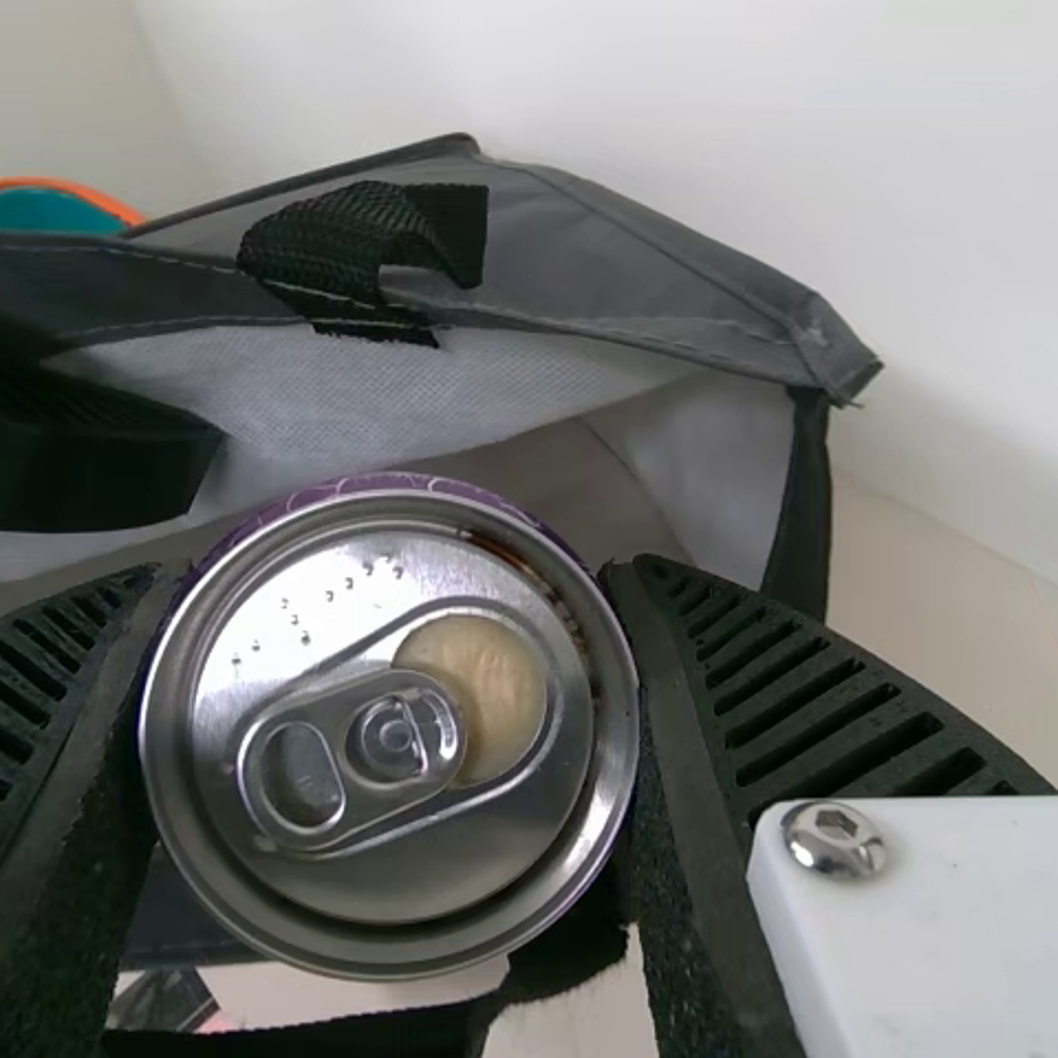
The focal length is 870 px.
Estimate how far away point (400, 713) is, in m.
0.10
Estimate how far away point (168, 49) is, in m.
0.70
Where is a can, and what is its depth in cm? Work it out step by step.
Location: (382, 814)
Edge pixels: (319, 485), (460, 965)
Apparent span = sqrt((460 - 319)^2 + (965 - 485)^2) = 500 px
Actual span ≈ 5.6 cm
Depth = focal length * actual span / apparent span = 870 * 5.6 / 500 = 9.7 cm
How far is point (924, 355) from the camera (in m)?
0.36
